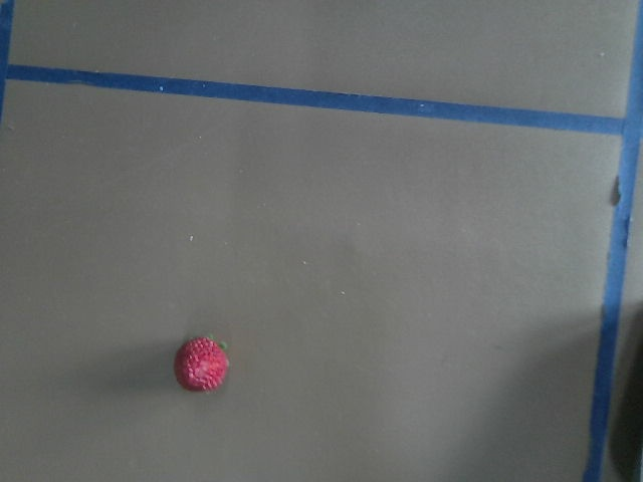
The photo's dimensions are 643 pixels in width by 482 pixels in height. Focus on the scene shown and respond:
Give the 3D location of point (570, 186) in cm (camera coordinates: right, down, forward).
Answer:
(14.5, -3.1, 27.3)

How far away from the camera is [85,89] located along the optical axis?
11.82 inches

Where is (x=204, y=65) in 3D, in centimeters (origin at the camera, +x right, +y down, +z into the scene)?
(-7.5, -11.0, 29.3)

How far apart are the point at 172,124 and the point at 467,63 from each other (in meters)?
0.19

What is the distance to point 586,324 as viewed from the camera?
0.894 feet

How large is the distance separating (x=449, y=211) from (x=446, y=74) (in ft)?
0.27

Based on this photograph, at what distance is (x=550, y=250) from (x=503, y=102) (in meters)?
0.09

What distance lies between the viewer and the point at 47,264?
30.3 cm

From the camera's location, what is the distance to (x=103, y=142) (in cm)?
29.9

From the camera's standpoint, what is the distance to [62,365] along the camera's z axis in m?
0.30

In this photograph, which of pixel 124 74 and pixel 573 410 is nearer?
pixel 573 410

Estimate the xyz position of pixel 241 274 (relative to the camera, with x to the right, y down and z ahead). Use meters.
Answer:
(-0.051, 0.022, 0.292)

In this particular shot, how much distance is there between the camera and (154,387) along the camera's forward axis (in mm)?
297

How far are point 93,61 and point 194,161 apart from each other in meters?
0.09

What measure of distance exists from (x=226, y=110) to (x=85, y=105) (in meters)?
0.09

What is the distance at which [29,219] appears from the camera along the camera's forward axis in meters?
0.30

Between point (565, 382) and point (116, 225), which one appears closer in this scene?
point (565, 382)

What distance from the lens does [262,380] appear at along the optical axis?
0.29m

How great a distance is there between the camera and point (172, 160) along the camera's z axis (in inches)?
11.62

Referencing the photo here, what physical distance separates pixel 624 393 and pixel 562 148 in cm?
14.8
